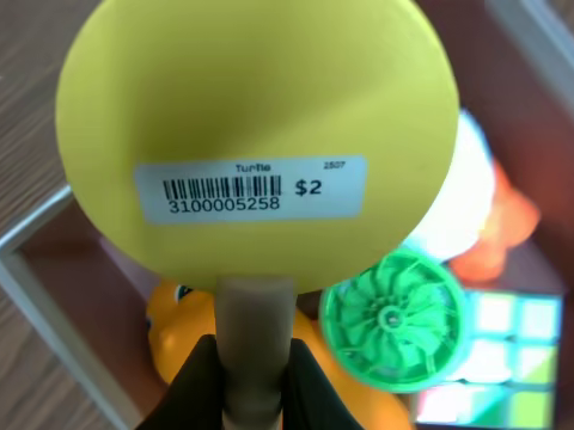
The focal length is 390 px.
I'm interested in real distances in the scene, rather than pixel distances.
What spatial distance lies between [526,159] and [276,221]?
155 millimetres

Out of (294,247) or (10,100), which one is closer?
(294,247)

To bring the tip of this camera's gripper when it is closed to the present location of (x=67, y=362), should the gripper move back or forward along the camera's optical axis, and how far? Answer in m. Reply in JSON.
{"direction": "forward", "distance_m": 0.036}

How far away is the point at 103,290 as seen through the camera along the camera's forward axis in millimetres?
176

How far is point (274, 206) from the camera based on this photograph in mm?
69

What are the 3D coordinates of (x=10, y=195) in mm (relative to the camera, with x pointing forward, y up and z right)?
(210, 11, -160)

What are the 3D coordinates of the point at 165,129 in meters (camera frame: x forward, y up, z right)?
(0.061, 0.014, -0.019)

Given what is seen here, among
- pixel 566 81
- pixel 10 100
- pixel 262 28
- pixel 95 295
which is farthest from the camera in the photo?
pixel 10 100

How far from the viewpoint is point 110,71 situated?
0.056m

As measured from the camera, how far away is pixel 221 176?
65mm

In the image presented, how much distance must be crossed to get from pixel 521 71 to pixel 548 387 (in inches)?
5.22

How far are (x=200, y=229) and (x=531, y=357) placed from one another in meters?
0.172

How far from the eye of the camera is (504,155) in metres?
0.190

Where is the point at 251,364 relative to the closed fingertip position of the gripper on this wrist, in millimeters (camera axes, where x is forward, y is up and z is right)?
(-15, 3, 1)

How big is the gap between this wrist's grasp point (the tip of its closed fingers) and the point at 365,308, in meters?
0.073

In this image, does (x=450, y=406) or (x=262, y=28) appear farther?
(x=450, y=406)

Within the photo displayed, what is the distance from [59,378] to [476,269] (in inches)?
8.96

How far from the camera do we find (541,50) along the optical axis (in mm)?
144

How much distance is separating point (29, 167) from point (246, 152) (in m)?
0.206

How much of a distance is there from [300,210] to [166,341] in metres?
0.116

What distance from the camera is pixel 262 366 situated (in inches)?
3.15

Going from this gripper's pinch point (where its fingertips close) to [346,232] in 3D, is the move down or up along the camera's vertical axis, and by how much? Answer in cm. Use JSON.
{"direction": "up", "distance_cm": 3.1}

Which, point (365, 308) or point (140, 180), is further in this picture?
point (365, 308)

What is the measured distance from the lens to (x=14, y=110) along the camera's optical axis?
0.212 metres

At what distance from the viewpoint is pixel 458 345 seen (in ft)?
0.494

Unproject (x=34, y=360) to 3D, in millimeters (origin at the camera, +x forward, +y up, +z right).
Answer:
(210, -83, -145)

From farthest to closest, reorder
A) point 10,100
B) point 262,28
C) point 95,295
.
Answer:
point 10,100, point 95,295, point 262,28
